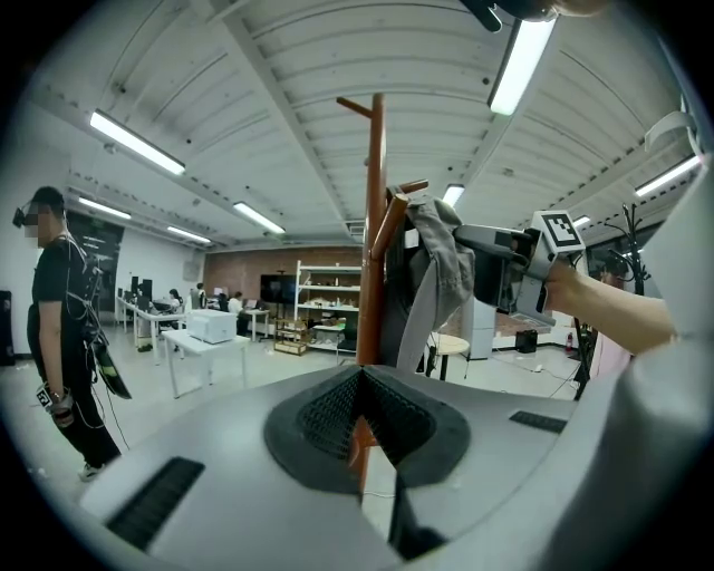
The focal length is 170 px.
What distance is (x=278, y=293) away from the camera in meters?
3.81

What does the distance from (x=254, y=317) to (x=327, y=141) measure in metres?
3.92

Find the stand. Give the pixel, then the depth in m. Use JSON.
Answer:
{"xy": [373, 223], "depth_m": 0.225}

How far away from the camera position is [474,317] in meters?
2.97

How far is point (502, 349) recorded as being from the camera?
10.626 feet

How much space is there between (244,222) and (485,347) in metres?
5.83

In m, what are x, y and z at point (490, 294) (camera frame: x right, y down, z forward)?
(0.195, 0.017, 0.213)

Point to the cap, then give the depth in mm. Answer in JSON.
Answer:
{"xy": [441, 267], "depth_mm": 152}

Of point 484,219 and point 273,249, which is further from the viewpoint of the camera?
point 273,249

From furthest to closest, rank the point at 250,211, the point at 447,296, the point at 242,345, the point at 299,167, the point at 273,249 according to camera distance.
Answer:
the point at 273,249 > the point at 250,211 > the point at 299,167 > the point at 242,345 > the point at 447,296

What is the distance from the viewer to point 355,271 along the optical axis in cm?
355.2

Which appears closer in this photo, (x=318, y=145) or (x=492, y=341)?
(x=318, y=145)

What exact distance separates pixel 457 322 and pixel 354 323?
2.30m

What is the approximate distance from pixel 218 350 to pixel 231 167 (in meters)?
2.25

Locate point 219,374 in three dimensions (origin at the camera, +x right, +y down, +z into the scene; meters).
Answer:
(-2.016, 1.309, 1.851)

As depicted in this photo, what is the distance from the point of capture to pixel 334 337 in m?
3.40

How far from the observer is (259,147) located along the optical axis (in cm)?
144.4

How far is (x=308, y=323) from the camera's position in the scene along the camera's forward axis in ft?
11.34

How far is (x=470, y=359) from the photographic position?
290.3cm
